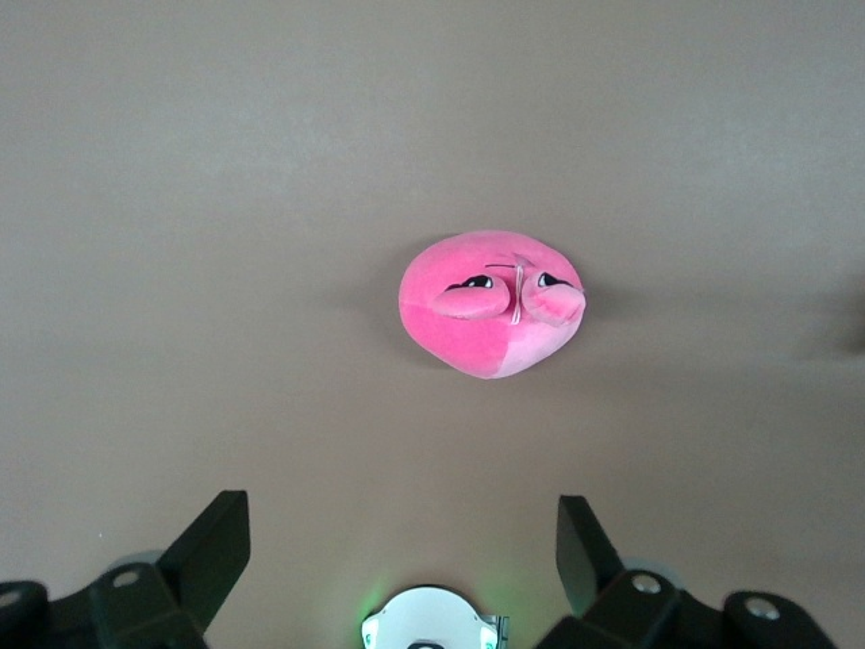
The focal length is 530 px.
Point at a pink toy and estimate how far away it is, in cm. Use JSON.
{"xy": [491, 298], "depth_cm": 41.1}
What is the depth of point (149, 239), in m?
0.60
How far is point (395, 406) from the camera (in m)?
0.63
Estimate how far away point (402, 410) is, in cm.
62.8
